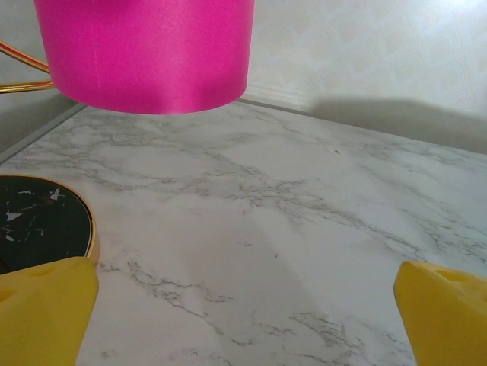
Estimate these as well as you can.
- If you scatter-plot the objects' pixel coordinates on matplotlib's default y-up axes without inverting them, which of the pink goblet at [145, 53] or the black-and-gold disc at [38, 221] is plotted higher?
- the black-and-gold disc
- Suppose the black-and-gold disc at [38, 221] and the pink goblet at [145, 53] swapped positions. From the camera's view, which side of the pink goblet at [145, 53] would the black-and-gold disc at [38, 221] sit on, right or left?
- right
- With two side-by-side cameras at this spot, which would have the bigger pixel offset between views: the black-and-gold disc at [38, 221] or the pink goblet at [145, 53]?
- the pink goblet
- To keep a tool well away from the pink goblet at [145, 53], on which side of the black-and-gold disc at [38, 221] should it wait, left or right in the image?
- left
